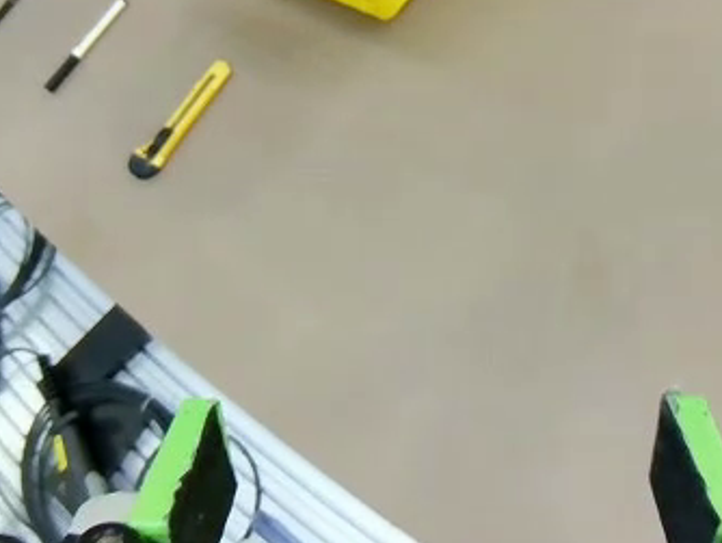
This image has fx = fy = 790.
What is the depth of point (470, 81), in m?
0.720
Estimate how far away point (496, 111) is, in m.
0.701
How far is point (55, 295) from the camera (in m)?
0.876
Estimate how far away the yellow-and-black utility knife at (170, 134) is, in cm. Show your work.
True size ≈ 14.2 cm
Edges: (134, 176), (229, 69)
Size in the image = sqrt((229 - 134)^2 + (176 - 69)^2) = 143 px
Distance from the camera = focal length * true size / size in the image = 790 * 14.2 / 143 = 78.4 cm
